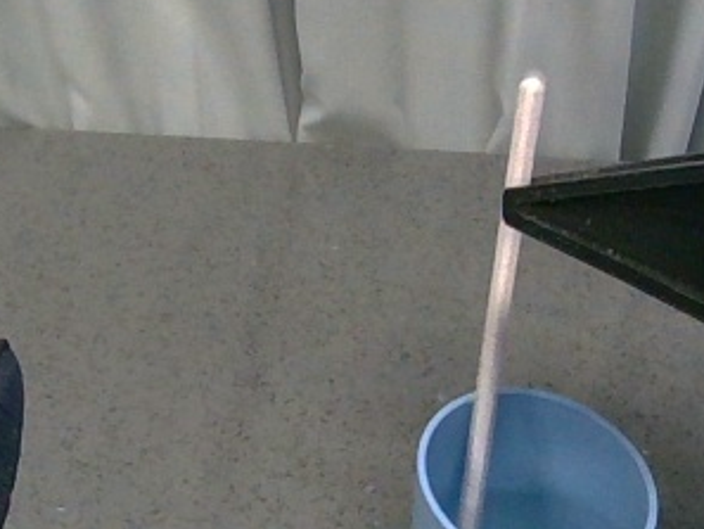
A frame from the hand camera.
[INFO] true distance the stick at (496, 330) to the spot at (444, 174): 38 cm
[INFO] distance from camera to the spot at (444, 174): 68 cm
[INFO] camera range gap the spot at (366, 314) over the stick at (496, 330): 23 cm
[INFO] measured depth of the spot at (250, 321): 53 cm
